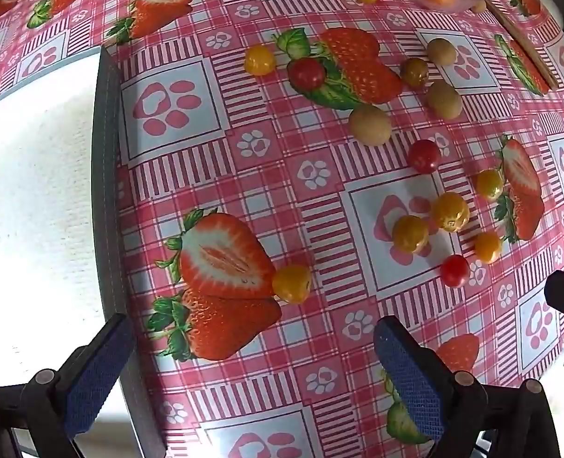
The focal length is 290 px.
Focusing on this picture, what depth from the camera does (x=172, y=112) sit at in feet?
0.552

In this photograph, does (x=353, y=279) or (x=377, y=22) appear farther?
(x=377, y=22)

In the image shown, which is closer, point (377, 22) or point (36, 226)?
point (36, 226)

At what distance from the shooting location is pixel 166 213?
0.161 m

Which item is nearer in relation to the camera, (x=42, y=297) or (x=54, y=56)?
(x=42, y=297)

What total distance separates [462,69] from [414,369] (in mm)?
248

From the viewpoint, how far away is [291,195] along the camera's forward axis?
16.8cm

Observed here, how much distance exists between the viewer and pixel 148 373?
0.149 meters

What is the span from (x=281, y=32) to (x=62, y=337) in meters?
0.273

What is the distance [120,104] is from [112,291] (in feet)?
0.433

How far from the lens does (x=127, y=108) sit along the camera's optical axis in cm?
16.7

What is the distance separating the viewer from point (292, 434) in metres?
0.151

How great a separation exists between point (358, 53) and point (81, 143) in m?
0.215

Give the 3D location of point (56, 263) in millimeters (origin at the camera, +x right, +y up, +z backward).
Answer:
(-152, -23, -150)

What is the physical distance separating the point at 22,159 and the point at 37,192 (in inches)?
1.60

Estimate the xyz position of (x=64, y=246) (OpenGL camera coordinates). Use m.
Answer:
(-0.145, -0.012, -0.152)

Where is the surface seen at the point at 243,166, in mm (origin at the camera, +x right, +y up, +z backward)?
(-23, 37, -168)

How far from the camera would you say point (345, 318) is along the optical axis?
0.532 feet

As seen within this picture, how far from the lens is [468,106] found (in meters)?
0.185

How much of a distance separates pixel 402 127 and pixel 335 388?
0.578 ft

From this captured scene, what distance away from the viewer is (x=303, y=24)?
0.601 feet
